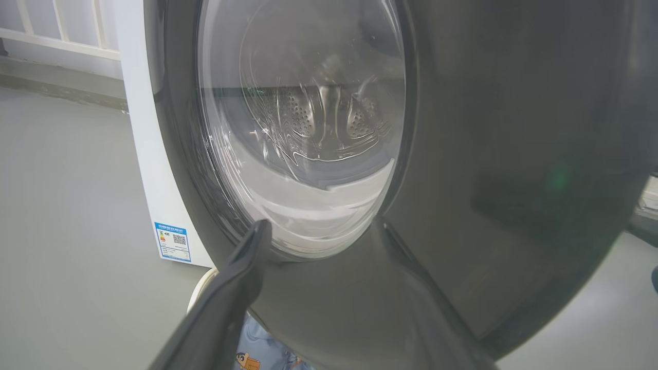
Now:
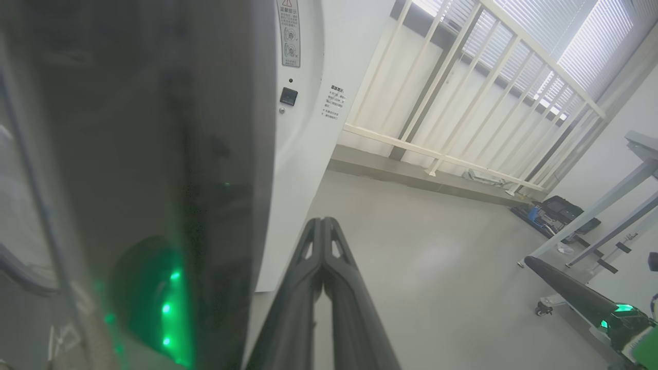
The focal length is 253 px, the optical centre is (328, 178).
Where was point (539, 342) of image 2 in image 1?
out of view
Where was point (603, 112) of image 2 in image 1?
out of view
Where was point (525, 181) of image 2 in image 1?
out of view
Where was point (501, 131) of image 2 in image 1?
out of view
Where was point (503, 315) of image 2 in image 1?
out of view
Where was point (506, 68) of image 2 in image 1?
out of view
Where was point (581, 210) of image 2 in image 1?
out of view
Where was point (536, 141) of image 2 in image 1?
out of view
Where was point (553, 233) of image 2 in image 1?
out of view
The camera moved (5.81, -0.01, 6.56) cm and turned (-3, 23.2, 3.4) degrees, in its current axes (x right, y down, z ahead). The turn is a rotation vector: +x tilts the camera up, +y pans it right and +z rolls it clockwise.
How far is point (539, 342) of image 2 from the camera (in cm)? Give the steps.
Match in image 1: out of view, so can't triangulate
Depth by eye: about 76.9 cm
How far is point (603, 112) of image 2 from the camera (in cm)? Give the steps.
Match in image 1: out of view, so can't triangulate
Depth by eye: about 153.4 cm
